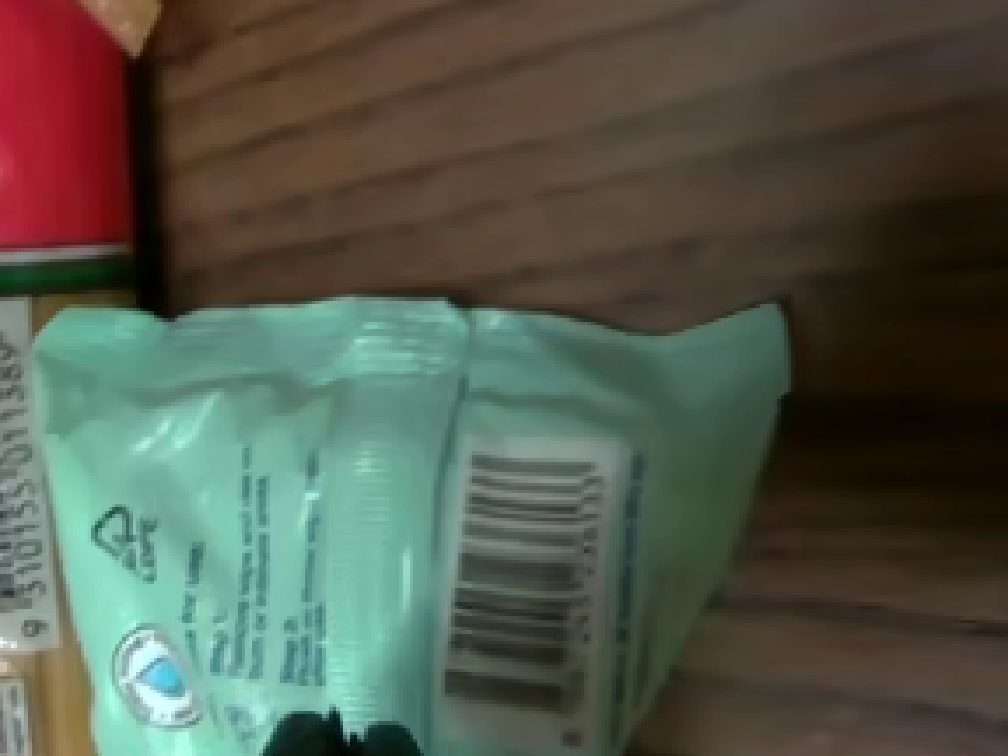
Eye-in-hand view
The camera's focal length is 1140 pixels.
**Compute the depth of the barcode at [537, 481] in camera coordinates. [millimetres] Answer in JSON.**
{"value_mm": 112}

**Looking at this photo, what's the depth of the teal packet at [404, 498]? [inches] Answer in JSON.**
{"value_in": 4.5}

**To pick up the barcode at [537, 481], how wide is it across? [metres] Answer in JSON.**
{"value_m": 0.014}

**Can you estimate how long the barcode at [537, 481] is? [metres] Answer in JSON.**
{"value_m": 0.028}

